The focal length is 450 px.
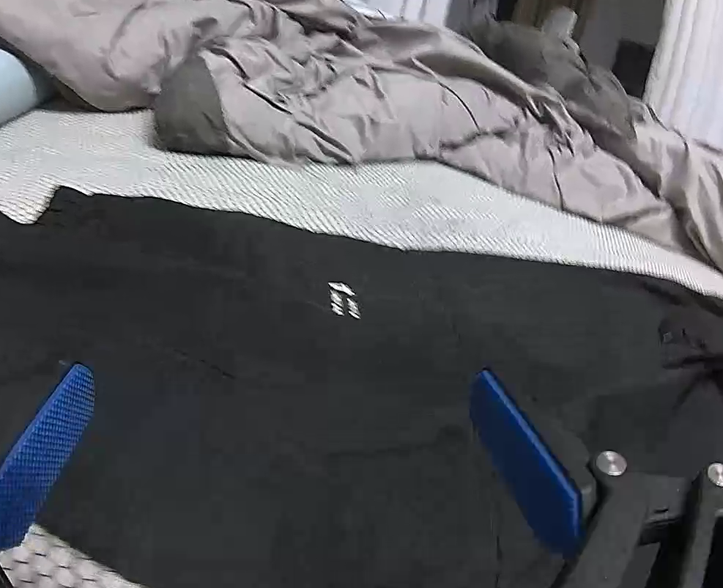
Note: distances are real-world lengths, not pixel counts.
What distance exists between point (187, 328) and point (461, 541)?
0.216 m

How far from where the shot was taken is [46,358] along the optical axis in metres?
0.214

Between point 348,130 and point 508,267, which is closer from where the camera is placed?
point 508,267

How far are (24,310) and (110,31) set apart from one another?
512mm

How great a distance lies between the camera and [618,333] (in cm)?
42.7

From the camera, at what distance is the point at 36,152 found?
0.421 meters

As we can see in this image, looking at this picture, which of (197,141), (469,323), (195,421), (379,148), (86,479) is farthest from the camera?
(379,148)

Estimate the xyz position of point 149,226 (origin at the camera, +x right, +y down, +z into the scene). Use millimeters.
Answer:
(-180, -55, 353)

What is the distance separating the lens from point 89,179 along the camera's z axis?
40.6cm

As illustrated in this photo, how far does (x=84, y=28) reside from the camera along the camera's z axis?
48.2 cm

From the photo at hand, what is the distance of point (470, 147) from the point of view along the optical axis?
2.295 ft

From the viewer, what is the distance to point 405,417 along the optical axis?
0.930 ft

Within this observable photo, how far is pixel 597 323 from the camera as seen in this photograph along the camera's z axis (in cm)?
43.0

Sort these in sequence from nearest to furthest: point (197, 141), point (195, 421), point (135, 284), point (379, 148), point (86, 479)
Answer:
point (86, 479), point (195, 421), point (135, 284), point (197, 141), point (379, 148)

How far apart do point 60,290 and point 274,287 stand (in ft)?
0.527

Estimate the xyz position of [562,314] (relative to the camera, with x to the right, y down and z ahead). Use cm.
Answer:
(20.6, 2.6, 43.0)

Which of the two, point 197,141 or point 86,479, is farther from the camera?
point 197,141

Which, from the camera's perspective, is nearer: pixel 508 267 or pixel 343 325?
pixel 343 325

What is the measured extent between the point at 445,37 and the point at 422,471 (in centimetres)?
73.9

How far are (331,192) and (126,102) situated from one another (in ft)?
1.189

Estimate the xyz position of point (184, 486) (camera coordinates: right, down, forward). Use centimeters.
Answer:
(-8.2, 9.8, 19.7)

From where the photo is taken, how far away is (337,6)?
0.752 m

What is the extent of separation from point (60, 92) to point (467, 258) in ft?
2.115
